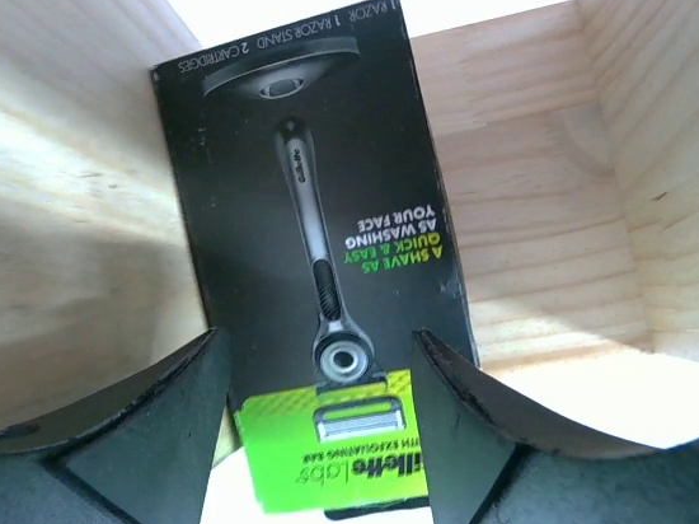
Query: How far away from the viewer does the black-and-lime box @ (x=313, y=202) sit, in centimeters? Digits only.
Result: 18.7
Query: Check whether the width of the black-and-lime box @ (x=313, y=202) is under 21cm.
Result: yes
